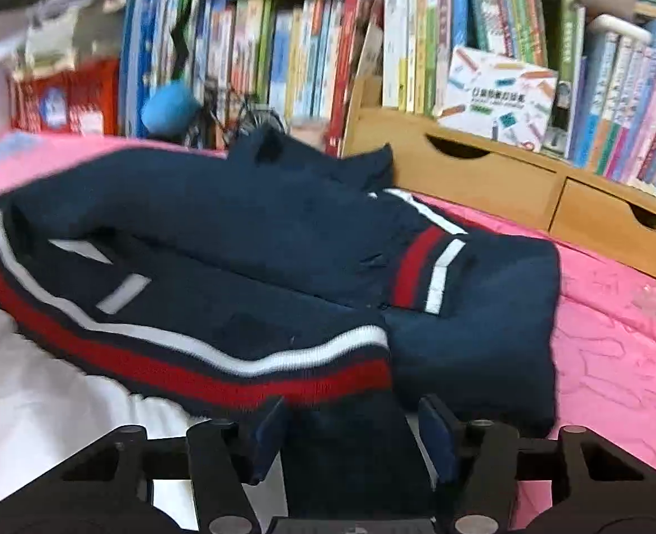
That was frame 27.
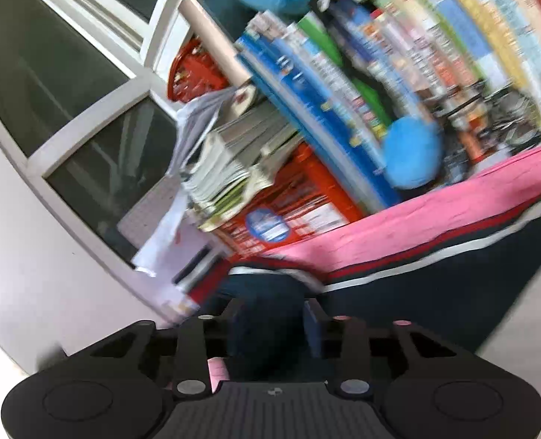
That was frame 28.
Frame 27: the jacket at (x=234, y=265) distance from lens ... 10.4 in
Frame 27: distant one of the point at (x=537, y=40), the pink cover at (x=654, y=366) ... the point at (x=537, y=40)
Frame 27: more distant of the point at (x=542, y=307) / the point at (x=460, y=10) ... the point at (x=460, y=10)
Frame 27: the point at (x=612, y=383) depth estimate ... 8.6 in
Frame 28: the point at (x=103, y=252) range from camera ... 19.6 in
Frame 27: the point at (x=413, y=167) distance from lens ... 17.5 in
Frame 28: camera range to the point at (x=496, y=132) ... 8.6 in
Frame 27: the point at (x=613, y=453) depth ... 2.6 in
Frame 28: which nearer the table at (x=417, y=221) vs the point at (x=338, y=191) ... the table at (x=417, y=221)
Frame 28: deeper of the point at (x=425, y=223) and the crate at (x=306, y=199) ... the crate at (x=306, y=199)
